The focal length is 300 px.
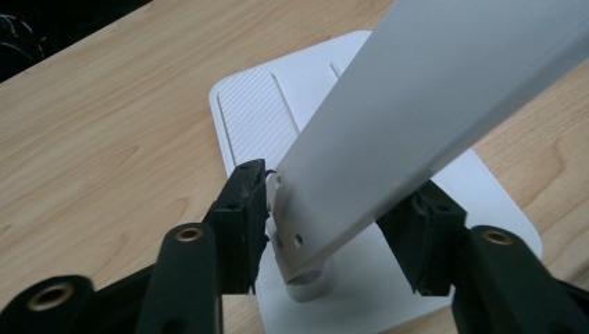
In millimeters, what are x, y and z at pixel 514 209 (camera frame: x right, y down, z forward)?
(105, 20, 143)

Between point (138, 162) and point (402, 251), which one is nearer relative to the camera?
point (402, 251)

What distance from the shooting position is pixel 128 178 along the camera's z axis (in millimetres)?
203

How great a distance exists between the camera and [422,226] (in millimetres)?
74

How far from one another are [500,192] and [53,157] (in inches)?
11.72

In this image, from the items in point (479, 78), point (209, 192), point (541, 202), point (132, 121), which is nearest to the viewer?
point (479, 78)

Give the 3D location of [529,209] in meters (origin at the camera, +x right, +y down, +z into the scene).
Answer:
(0.112, 0.020, 0.142)

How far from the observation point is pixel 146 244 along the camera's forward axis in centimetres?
17.6

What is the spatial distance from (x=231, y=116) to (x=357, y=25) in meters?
0.118

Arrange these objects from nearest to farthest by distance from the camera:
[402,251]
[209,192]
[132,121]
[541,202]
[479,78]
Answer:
1. [479,78]
2. [402,251]
3. [541,202]
4. [209,192]
5. [132,121]

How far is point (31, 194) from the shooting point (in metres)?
0.215

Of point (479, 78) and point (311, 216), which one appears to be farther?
point (311, 216)

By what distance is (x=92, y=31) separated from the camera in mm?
1583

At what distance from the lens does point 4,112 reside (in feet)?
0.883

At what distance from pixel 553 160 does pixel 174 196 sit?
0.689 ft

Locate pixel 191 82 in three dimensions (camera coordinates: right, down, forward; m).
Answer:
(-0.081, -0.066, 0.236)

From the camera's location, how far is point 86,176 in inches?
8.35

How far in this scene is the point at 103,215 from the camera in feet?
0.633

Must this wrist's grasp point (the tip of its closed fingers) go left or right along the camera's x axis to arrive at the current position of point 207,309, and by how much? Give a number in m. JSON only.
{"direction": "left", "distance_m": 0.024}

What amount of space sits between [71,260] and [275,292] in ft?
0.429

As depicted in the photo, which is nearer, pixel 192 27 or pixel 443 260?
pixel 443 260

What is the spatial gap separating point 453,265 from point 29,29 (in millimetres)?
1821

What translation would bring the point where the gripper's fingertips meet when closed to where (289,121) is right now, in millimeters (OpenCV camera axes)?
(-13, -36, 76)

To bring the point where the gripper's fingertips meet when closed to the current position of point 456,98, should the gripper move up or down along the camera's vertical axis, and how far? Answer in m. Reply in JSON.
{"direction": "up", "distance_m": 0.021}

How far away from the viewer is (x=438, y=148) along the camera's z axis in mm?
62

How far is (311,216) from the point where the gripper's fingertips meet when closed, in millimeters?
21

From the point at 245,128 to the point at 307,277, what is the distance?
10.0cm
